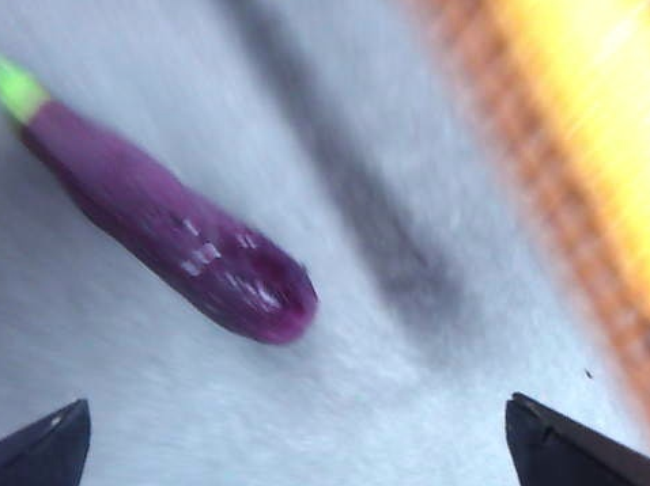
<question>What's the grasp width for the purple vegetable at pixel 222,264?</question>
<answer>3.7cm</answer>
<question>Estimate the actual length of the purple vegetable at pixel 222,264.</question>
<answer>15.1cm</answer>
<question>Can you tell how far the purple vegetable at pixel 222,264 is from the camera?</question>
<answer>24.7cm</answer>
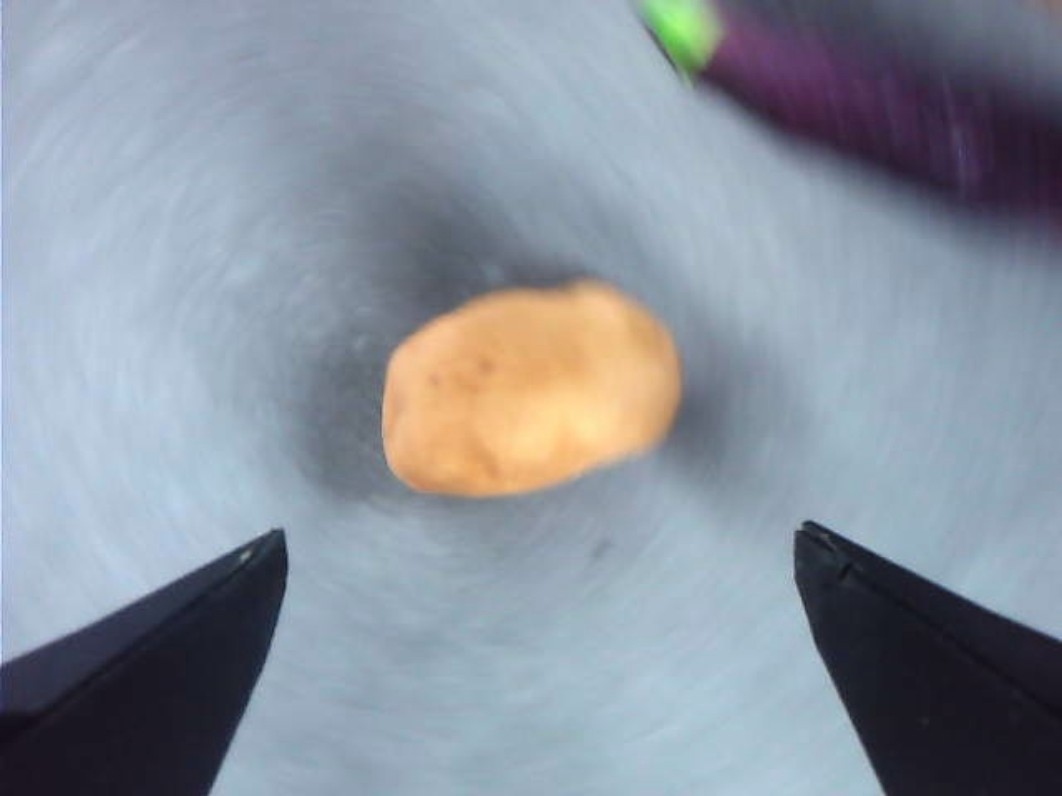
<question>What's the grasp width for the brown oval potato at pixel 528,388?</question>
<answer>6.0cm</answer>
<question>Estimate the actual length of the brown oval potato at pixel 528,388.</question>
<answer>9.3cm</answer>
<question>Can you tell how far the brown oval potato at pixel 528,388 is from the camera?</question>
<answer>21.3cm</answer>
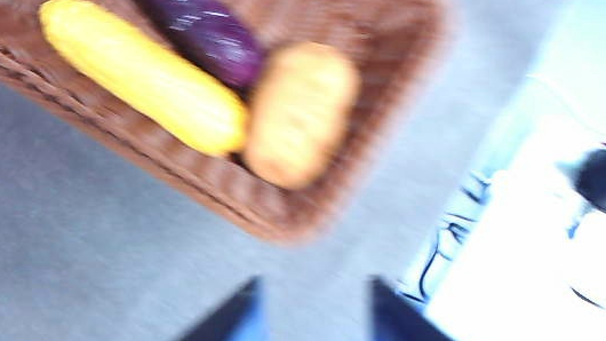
<question>What's the grasp width for the potato at pixel 304,95?</question>
<answer>6.4cm</answer>
<question>Estimate the actual length of the corn at pixel 102,45.</question>
<answer>14.3cm</answer>
<question>Can you tell how far the purple vegetable at pixel 204,30 is from the camera?</question>
<answer>33.8cm</answer>
